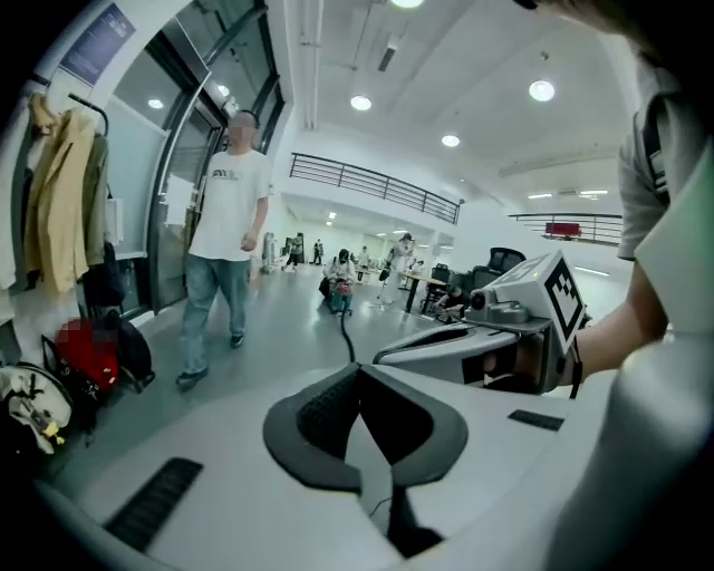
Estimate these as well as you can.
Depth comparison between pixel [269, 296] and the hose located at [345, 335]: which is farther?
Pixel [269, 296]
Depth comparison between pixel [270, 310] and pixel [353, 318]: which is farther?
Pixel [353, 318]
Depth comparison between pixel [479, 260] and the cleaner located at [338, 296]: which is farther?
Pixel [479, 260]
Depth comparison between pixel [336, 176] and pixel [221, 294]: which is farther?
Pixel [336, 176]
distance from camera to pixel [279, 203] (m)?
4.67 m
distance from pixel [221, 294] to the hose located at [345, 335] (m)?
2.09 m
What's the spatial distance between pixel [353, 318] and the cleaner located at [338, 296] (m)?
0.42 m
